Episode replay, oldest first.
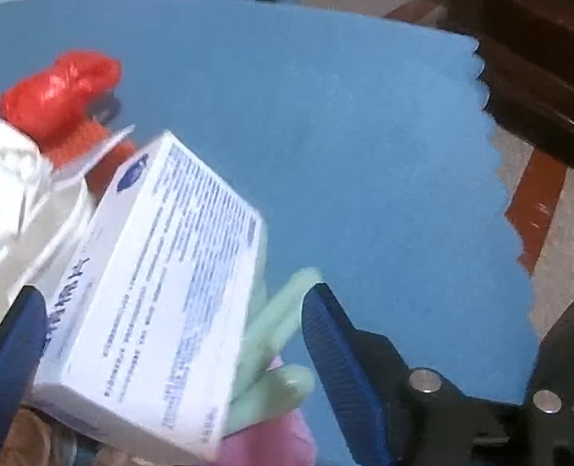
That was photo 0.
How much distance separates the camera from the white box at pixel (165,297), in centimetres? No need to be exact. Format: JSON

{"estimate_cm": 12}

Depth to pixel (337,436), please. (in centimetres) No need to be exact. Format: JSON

{"estimate_cm": 18}

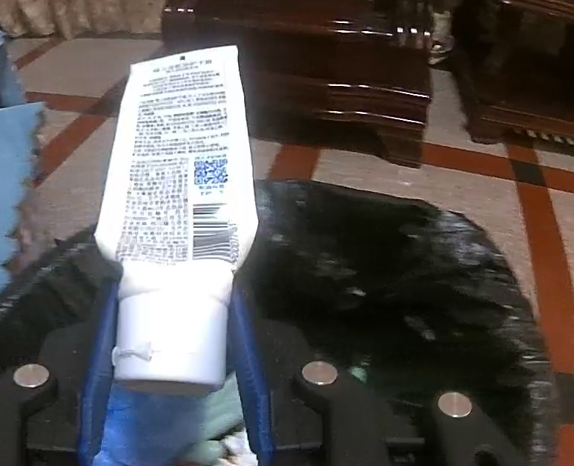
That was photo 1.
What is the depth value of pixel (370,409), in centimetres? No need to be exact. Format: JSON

{"estimate_cm": 7}

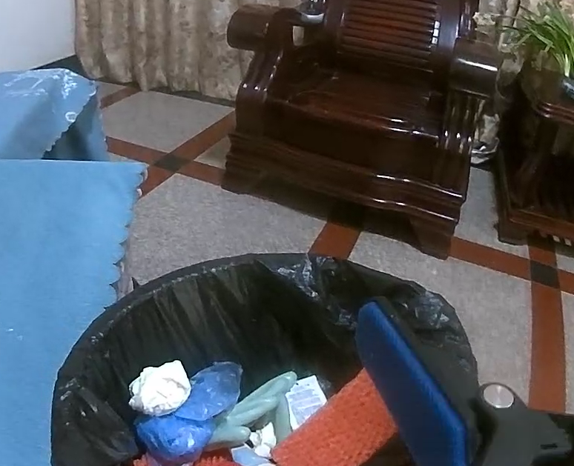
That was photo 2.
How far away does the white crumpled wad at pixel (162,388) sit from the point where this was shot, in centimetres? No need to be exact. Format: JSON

{"estimate_cm": 38}

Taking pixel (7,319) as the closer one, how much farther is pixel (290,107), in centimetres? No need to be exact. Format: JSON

{"estimate_cm": 96}

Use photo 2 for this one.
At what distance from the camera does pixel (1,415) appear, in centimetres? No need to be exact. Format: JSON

{"estimate_cm": 31}

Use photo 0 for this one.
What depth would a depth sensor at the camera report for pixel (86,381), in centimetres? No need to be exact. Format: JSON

{"estimate_cm": 9}

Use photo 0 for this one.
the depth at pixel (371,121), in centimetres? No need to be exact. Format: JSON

{"estimate_cm": 31}

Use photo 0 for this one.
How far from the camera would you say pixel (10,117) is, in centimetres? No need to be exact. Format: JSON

{"estimate_cm": 23}

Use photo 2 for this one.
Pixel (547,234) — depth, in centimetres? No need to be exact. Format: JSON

{"estimate_cm": 142}

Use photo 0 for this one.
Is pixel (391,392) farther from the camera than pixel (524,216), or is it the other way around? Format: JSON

{"estimate": "pixel (524,216)"}

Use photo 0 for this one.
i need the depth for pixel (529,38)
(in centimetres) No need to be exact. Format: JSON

{"estimate_cm": 97}

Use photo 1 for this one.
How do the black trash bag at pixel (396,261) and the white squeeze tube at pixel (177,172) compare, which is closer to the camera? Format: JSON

{"estimate": "white squeeze tube"}

